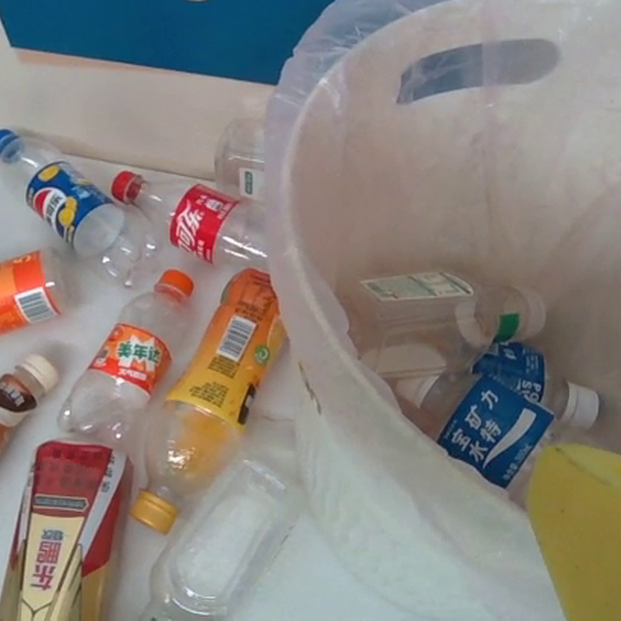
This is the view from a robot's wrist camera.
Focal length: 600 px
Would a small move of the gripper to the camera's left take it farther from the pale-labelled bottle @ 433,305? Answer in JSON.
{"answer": "yes"}
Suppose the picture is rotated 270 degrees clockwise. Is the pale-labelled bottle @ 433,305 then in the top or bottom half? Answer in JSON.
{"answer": "top"}
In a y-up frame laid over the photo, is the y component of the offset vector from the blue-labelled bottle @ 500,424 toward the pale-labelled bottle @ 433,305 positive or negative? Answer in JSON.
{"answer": "positive"}
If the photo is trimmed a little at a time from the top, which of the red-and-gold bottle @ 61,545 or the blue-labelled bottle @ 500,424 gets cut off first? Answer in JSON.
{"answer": "the blue-labelled bottle"}
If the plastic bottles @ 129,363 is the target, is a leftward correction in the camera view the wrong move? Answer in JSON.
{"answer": "no"}
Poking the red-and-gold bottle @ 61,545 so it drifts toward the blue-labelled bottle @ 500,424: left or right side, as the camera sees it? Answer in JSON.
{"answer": "left"}
